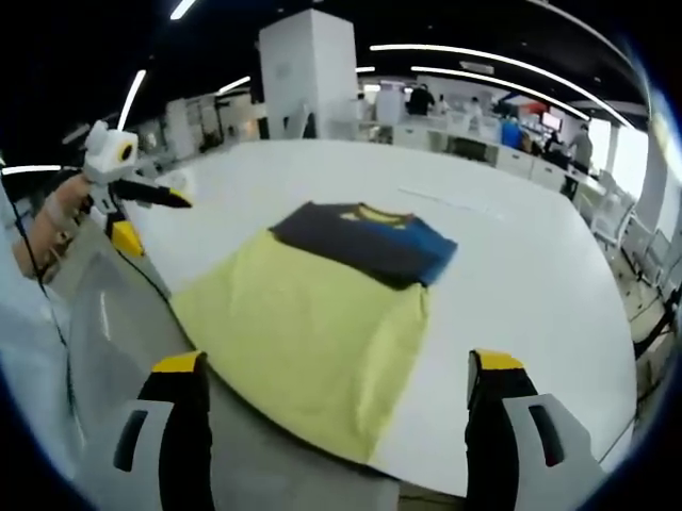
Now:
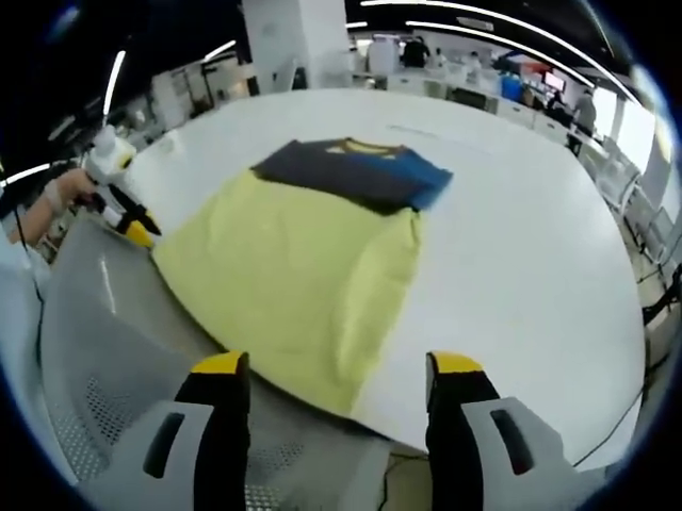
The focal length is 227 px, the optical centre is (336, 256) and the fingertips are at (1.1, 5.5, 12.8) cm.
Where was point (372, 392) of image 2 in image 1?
[387, 445]
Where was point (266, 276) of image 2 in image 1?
[288, 341]
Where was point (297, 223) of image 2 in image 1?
[316, 293]
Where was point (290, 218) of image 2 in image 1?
[308, 286]
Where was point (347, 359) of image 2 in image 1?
[365, 415]
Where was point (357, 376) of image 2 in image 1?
[374, 430]
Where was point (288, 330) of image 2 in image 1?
[311, 391]
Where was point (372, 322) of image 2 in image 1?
[386, 385]
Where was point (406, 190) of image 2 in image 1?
[416, 264]
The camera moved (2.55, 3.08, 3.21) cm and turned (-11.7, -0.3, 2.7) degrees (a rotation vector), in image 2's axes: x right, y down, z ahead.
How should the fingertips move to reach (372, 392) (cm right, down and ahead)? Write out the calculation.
Same point in image 1: (387, 445)
Lens distortion: too large to triangulate
Estimated depth: about 15.3 cm
Right of the camera: about 2.8 cm
Down from the camera: about 10.7 cm
Offset = (right, down, depth) - fingertips = (2.8, 10.7, 15.3) - (1.1, 5.5, 12.8) = (1.7, 5.2, 2.5) cm
Between the fingers? no
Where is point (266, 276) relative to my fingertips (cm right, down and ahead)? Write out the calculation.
Same point in image 1: (288, 341)
Lens distortion: small
With the camera's turn undone = (288, 341) rotated by (11.7, 0.3, -2.7) degrees = (295, 293)
Parallax in x = 295 - 266 = 29 px
Pixels from centre = 295 - 336 = -41 px
Depth = (focal length * move right - pixels from centre * move ahead) / parallax = (227 * 2.55 - (-41) * 3.21) / 29 = (578.85 - (-131.61)) / 29 = 710.46 / 29 = 24.5 cm
Right of the camera: about -7.8 cm
Down from the camera: about 2.2 cm
Offset = (right, down, depth) - fingertips = (-7.8, 2.2, 24.5) - (1.1, 5.5, 12.8) = (-8.9, -3.3, 11.7) cm
Between the fingers? no
